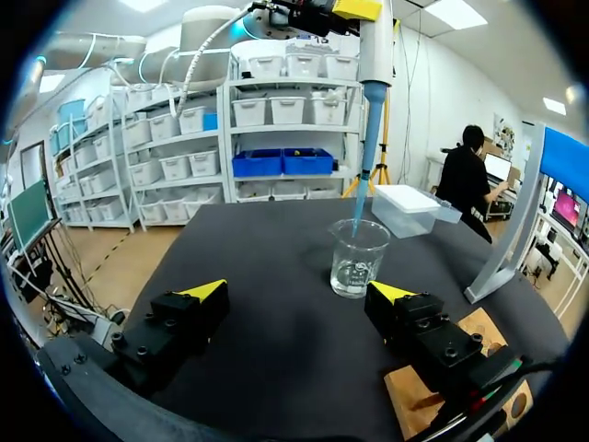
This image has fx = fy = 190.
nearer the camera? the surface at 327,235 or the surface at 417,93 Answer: The surface at 327,235.
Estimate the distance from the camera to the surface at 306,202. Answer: 0.50 metres.
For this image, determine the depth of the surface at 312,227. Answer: 0.38 metres.
